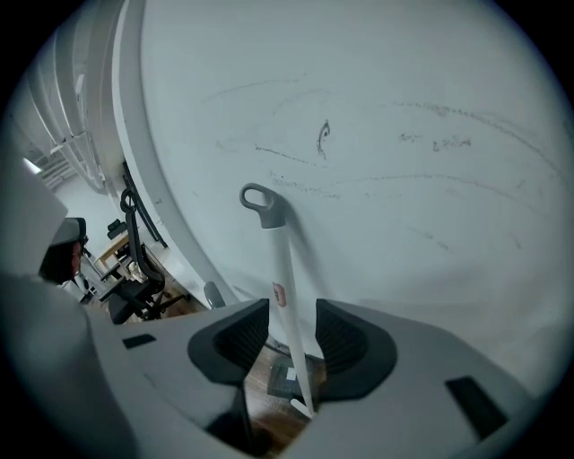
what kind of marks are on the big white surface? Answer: dark scuffs and curved scratches
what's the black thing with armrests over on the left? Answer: an office chair
Looking at this photo, what's the depth of point <182, 183>? Answer: 17.8cm
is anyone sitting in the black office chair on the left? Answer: no, it's empty
Of the spot @ <282, 278> and point <273, 130>, is the latter farther from the camera? Answer: no
